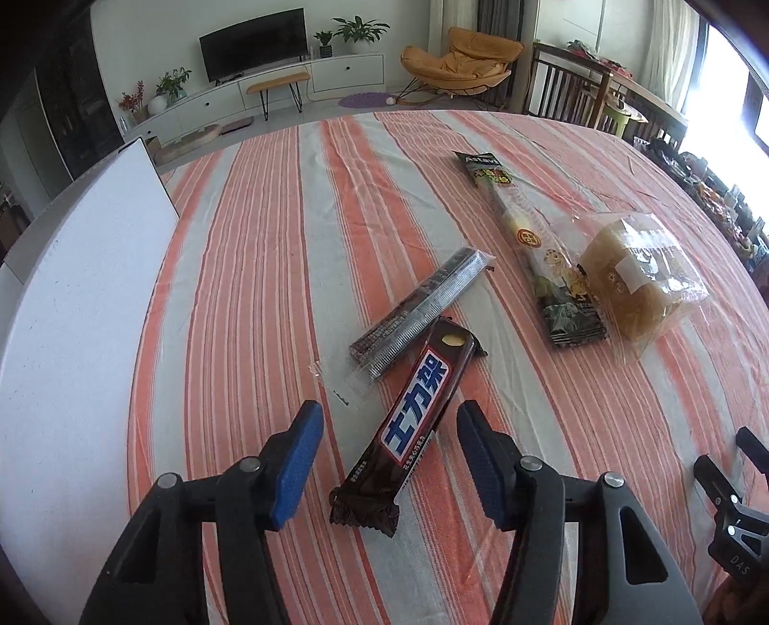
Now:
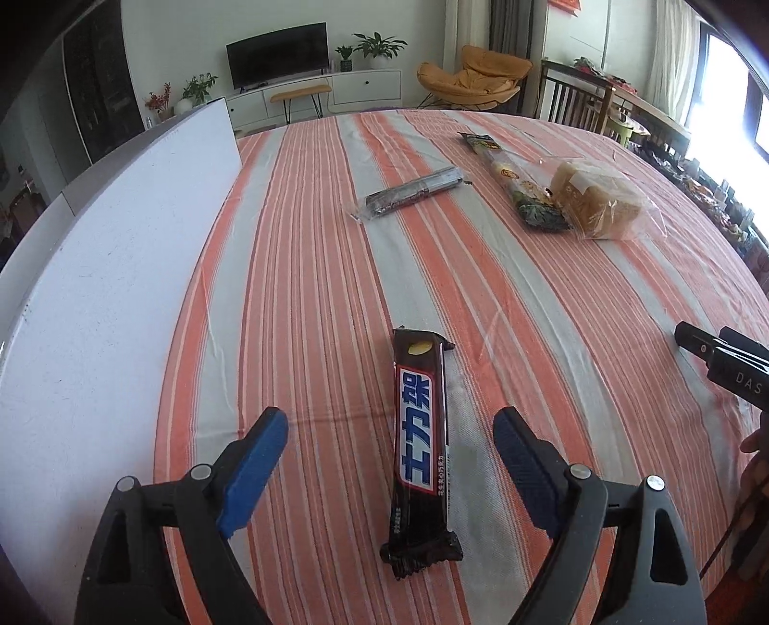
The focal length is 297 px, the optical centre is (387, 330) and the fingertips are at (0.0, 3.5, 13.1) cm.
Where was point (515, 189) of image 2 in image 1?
[539, 271]
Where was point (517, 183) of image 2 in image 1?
[540, 258]
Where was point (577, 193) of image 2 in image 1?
[623, 287]
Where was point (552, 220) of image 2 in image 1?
[585, 326]
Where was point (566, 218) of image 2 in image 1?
[602, 319]
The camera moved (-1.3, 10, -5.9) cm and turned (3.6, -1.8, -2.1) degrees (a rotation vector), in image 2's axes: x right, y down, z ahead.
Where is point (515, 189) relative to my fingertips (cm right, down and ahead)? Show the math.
In image 1: (539, 271)
Lens distortion: too large to triangulate
Estimated depth ≈ 21.9 cm
Right of the camera ≈ 11.1 cm
Down from the camera ≈ -12.2 cm
From the fingertips = (right, down, depth) - fingertips = (11.1, -12.2, 21.9) - (0.0, 3.5, 13.1) = (11.1, -15.7, 8.8) cm
Is that point where the fingertips would close? no
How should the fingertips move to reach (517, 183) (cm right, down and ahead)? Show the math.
In image 1: (540, 258)
Lens distortion: too large to triangulate
Estimated depth ≈ 22.4 cm
Right of the camera ≈ 11.7 cm
Down from the camera ≈ -13.1 cm
From the fingertips = (right, down, depth) - fingertips = (11.7, -13.1, 22.4) - (0.0, 3.5, 13.1) = (11.7, -16.6, 9.3) cm
Is that point where the fingertips would close? no
